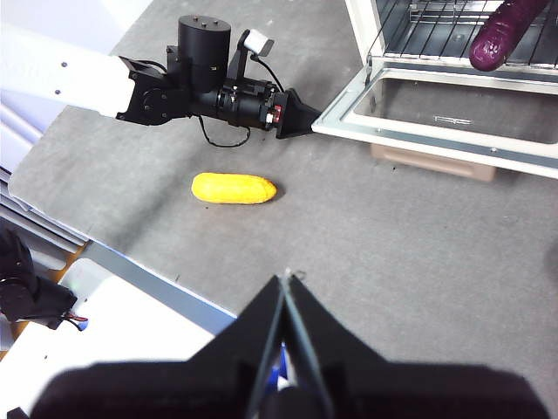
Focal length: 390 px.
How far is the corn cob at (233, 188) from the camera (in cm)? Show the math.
Actual span ≈ 4.1 cm
Opposite edges: (233, 203), (234, 173)
Span in the image = sqrt((234 - 233)^2 + (203 - 173)^2) = 30 px
Distance = focal length * actual span / span in the image = 390 * 4.1 / 30 = 53.3 cm
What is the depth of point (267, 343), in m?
0.087
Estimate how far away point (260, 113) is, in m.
0.499
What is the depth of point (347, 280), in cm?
45.8
